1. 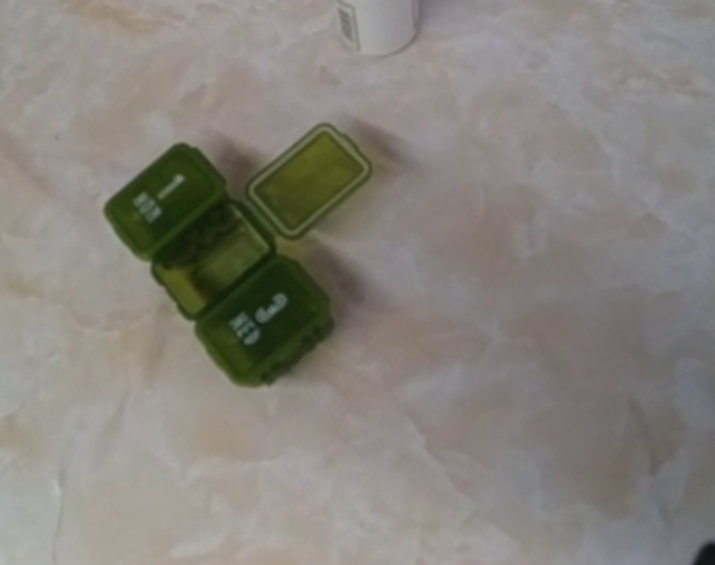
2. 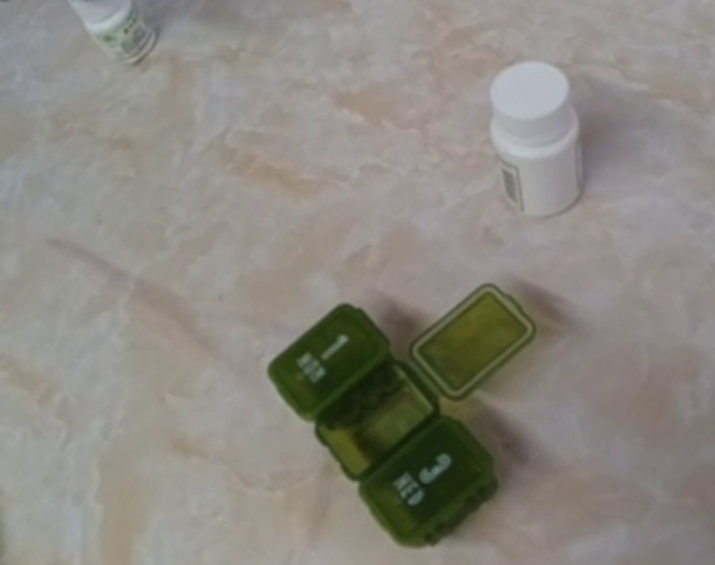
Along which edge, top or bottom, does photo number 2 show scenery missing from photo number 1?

top

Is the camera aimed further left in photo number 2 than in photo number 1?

yes

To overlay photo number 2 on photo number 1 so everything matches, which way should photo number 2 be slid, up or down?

up

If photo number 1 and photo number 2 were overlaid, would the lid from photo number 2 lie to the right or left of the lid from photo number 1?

right

